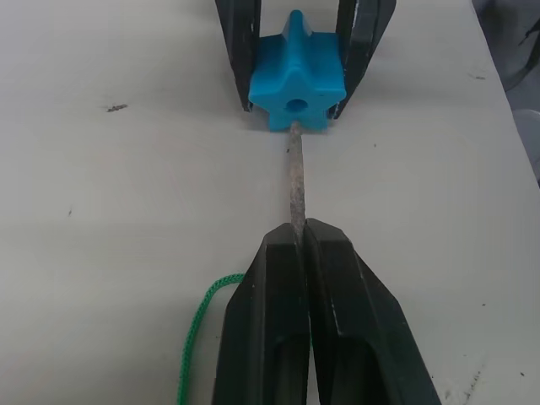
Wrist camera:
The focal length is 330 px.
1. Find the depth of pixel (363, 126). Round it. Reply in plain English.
It's 5 inches away.
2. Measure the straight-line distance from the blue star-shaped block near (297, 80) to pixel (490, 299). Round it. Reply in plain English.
Best guess: 4 inches.
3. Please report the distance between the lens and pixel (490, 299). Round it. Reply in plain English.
Somewhere near 4 inches.
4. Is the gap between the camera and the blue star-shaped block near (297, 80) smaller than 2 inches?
No
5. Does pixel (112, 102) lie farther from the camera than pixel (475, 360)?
Yes
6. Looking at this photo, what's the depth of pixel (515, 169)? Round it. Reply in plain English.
Around 5 inches.
